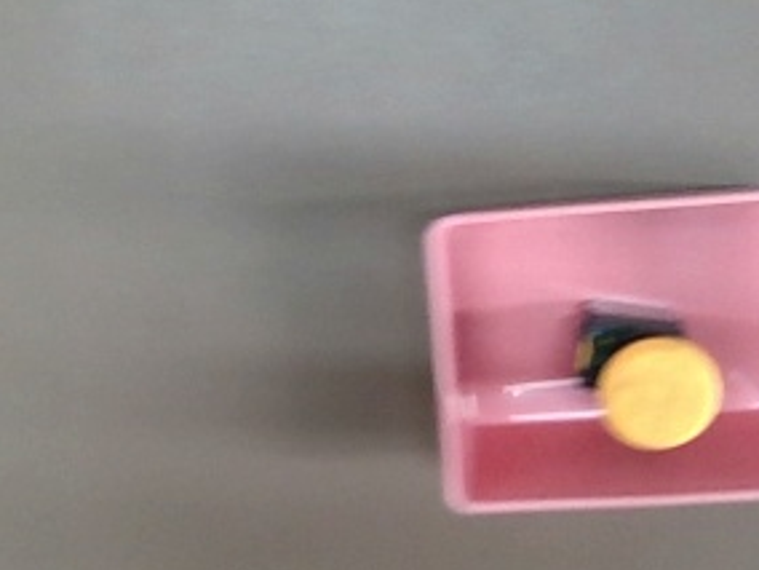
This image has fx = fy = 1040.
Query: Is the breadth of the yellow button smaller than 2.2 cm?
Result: no
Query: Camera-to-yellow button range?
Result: about 34.6 cm
